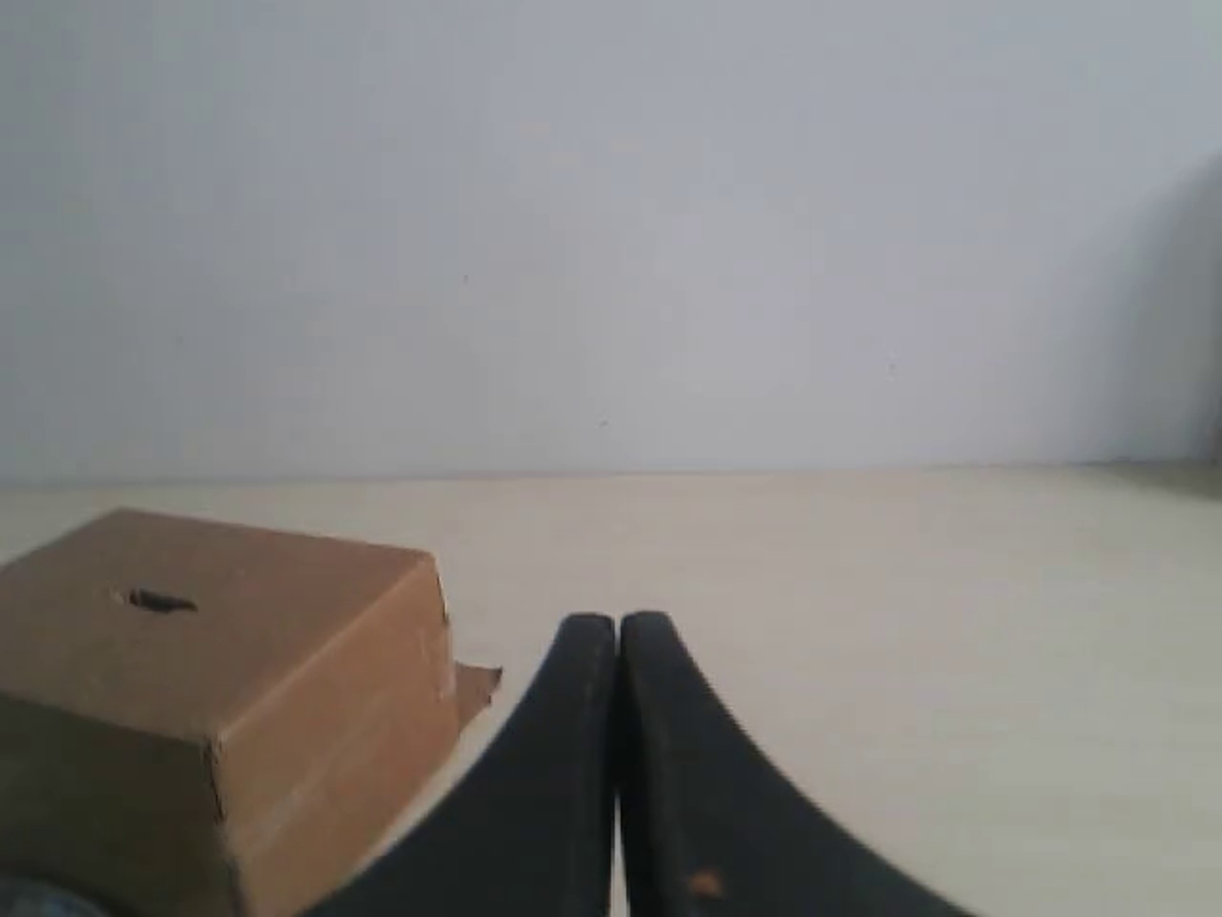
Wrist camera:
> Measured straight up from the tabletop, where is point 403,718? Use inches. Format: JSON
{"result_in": 2}
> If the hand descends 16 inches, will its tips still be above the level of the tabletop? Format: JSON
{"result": false}
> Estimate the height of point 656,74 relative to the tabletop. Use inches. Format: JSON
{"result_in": 11}
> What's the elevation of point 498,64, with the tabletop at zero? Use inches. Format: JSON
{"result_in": 12}
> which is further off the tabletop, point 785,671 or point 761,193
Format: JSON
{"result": "point 761,193"}
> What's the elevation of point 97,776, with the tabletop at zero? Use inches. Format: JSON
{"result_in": 3}
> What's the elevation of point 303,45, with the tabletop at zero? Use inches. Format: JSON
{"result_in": 13}
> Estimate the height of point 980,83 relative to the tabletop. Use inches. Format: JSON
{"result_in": 10}
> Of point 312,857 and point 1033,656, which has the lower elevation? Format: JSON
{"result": "point 1033,656"}
